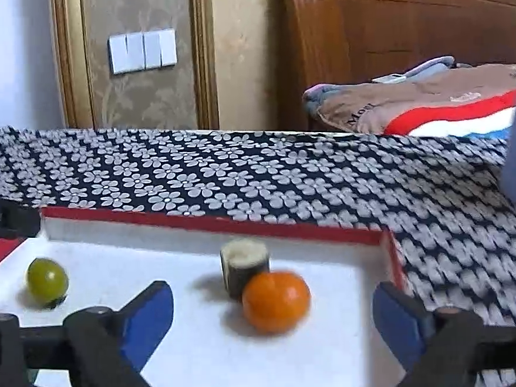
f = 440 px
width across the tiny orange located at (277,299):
1.7 in.
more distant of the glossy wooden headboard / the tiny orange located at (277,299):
The glossy wooden headboard.
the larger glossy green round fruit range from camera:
11.2 in.
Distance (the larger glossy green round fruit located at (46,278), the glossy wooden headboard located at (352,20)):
49.1 in.
